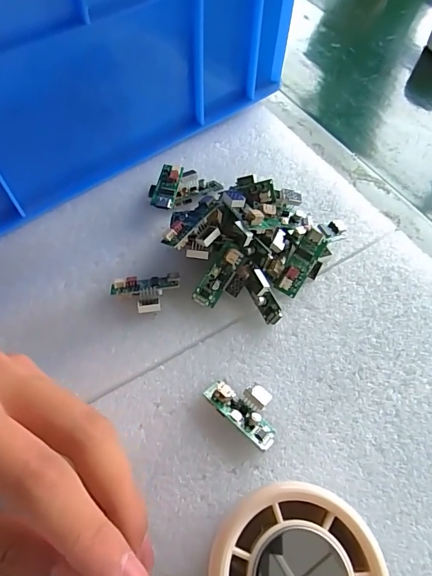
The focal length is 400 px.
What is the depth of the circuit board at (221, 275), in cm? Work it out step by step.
Edge pixels: (235, 245), (199, 304)
Physical size: about 3.9 cm
Apparent size = sqrt((235 - 199)^2 + (304 - 245)^2) = 69 px
Distance from the camera = focal length * physical size / apparent size = 400 * 3.9 / 69 = 22.6 cm
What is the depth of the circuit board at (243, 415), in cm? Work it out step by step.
Edge pixels: (210, 386), (273, 443)
Physical size: about 4.2 cm
Apparent size = sqrt((273 - 210)^2 + (443 - 386)^2) = 85 px
Distance from the camera = focal length * physical size / apparent size = 400 * 4.2 / 85 = 19.8 cm
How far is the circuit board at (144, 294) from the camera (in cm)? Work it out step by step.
Edge pixels: (110, 292), (179, 286)
Physical size: about 4.0 cm
Apparent size = sqrt((179 - 110)^2 + (292 - 286)^2) = 69 px
Distance from the camera = focal length * physical size / apparent size = 400 * 4.0 / 69 = 23.2 cm
